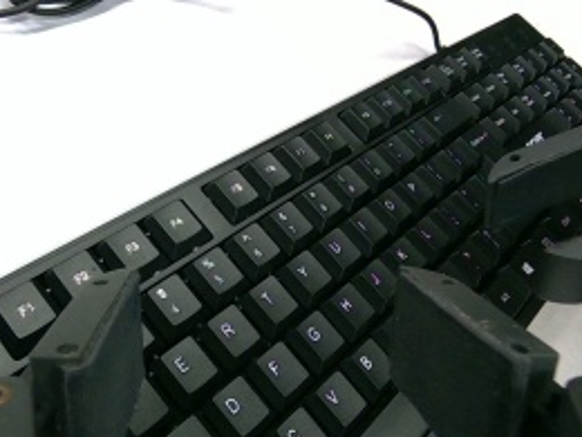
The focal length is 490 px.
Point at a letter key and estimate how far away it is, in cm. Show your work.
Pixel: (269, 299)
Opposite edges: (255, 287), (283, 322)
Size in the image = sqrt((283 - 255)**2 + (322 - 287)**2) = 45 px
Physical size ~ 1.5 cm
Depth = focal length * physical size / size in the image = 490 * 1.5 / 45 = 16.3 cm
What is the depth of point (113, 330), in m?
0.08
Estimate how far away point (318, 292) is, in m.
0.17
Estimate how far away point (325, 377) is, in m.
0.16
